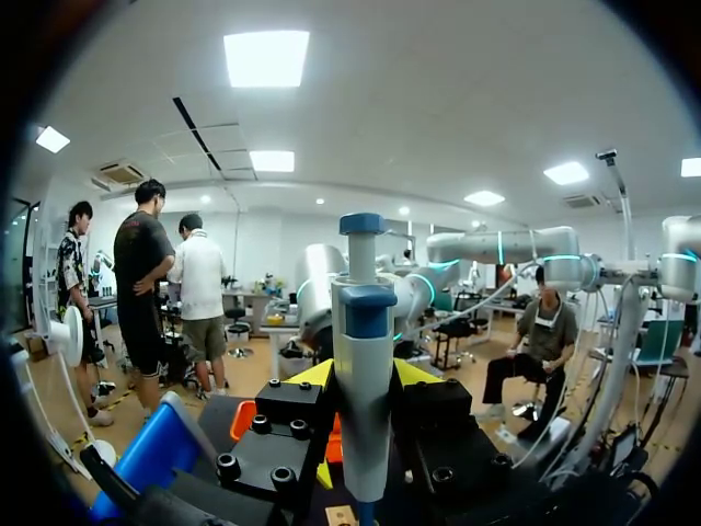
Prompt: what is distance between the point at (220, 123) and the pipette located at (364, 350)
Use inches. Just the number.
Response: 103.7

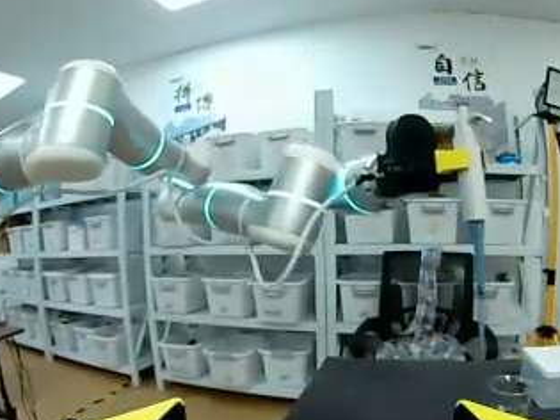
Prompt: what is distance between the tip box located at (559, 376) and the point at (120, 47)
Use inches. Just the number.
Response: 136.7

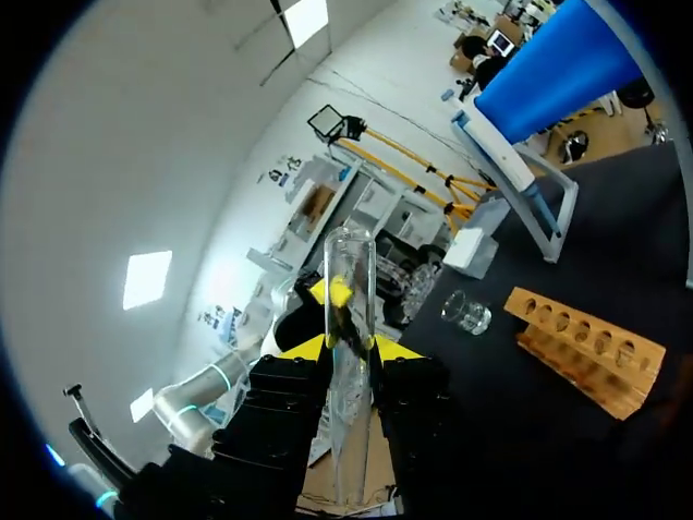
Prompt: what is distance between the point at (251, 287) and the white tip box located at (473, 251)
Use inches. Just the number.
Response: 96.7

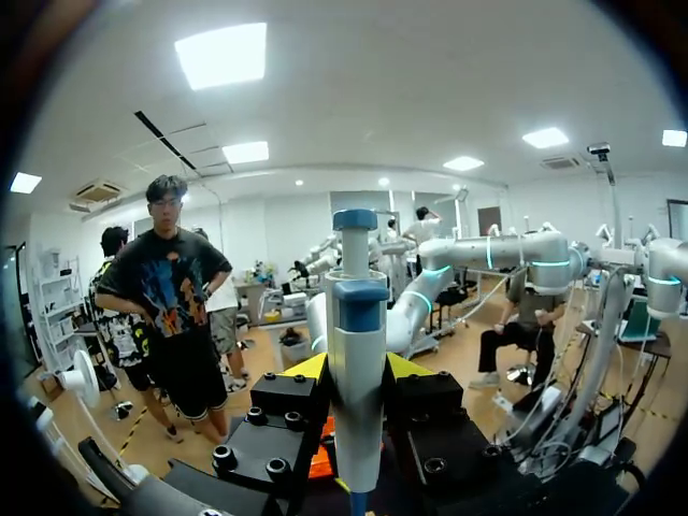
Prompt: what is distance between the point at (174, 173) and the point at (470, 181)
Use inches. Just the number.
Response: 231.9

